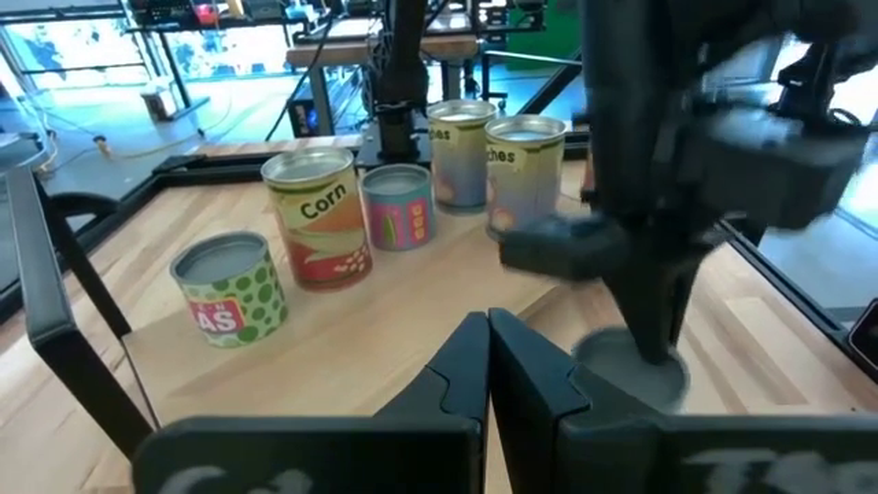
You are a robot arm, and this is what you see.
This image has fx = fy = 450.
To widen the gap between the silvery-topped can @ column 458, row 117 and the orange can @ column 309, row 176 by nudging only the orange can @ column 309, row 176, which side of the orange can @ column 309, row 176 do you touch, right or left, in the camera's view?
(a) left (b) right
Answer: b
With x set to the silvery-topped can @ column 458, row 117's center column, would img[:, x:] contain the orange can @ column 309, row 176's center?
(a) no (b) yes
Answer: a
